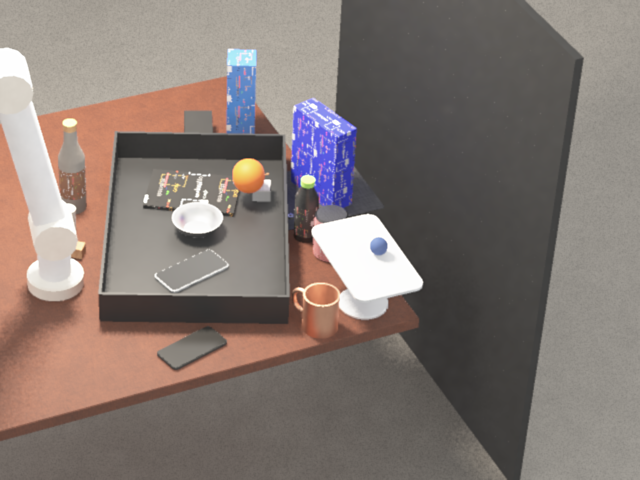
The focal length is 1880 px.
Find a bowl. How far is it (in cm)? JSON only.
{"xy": [197, 219], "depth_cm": 424.7}
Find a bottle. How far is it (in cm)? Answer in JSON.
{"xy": [72, 168], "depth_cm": 417.9}
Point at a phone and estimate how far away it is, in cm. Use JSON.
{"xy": [191, 348], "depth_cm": 389.8}
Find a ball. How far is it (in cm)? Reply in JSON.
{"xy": [378, 246], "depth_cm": 394.4}
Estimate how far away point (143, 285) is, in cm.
406.2
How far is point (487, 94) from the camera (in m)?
4.144
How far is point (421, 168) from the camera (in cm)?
455.5
